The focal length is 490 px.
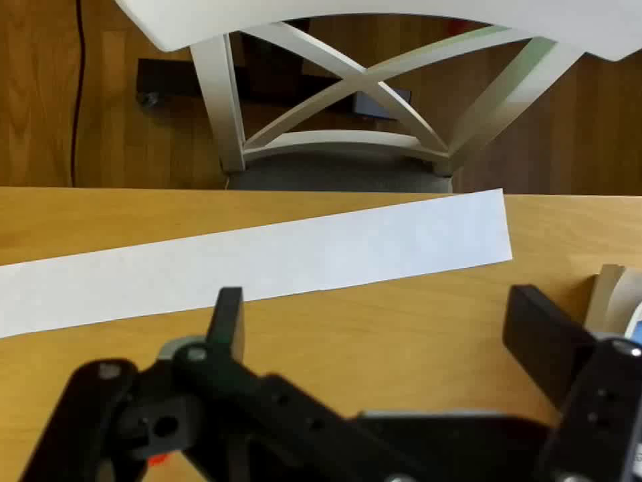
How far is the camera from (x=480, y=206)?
0.518m

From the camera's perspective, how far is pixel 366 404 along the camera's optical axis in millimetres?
516

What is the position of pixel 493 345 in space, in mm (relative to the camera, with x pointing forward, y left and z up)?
(525, -179, -109)

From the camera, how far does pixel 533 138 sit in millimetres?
1322

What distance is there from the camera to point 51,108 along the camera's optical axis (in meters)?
1.155

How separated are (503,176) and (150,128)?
2.990ft

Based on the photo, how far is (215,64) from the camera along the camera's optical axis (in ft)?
1.518

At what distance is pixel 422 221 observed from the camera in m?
0.516

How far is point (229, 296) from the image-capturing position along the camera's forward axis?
0.148 m

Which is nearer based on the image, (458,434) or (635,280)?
(458,434)

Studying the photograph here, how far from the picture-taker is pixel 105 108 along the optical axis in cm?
116.8

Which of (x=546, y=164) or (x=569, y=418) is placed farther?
(x=546, y=164)

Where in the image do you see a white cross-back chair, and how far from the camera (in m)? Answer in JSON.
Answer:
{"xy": [364, 77], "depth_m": 0.558}

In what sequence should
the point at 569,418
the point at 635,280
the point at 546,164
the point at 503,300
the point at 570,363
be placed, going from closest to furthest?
1. the point at 569,418
2. the point at 570,363
3. the point at 635,280
4. the point at 503,300
5. the point at 546,164

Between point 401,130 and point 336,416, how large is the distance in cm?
117.1

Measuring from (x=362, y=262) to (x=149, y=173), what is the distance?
2.764 feet

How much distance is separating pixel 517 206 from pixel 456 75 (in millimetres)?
869

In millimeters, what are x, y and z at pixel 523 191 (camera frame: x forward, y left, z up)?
(1326, -527, 128)
